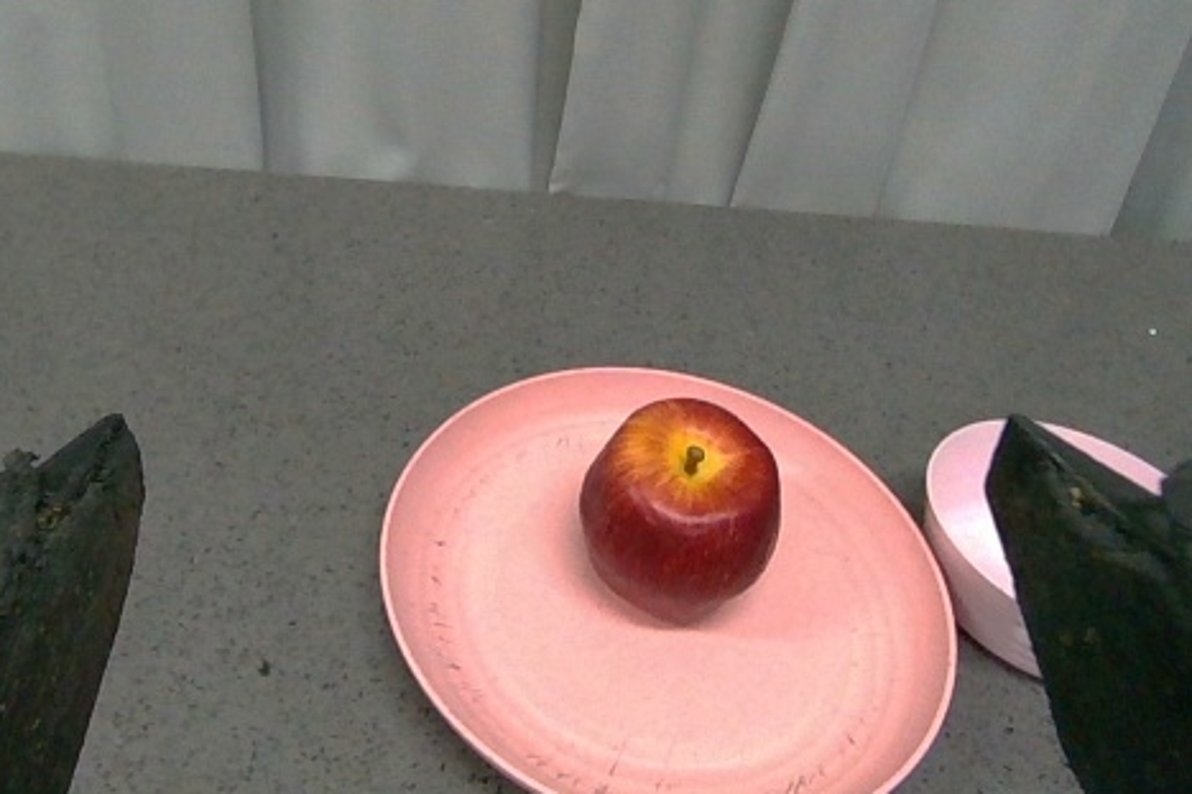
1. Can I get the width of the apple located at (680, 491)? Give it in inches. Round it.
~3 inches
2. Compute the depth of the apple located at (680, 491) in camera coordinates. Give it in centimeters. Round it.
~38 centimeters
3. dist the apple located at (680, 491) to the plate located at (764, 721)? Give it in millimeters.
~92 millimeters
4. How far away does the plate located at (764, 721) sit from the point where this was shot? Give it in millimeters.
~382 millimeters
